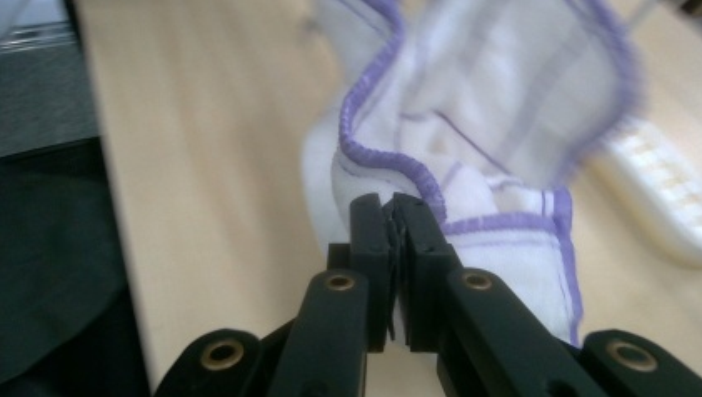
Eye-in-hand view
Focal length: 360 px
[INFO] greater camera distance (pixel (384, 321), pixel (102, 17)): Pixel (102, 17)
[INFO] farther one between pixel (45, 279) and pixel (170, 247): Pixel (45, 279)
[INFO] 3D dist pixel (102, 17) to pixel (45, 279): 7.7 in
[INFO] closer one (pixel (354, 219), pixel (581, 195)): Pixel (354, 219)
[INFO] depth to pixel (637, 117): 12.5 in
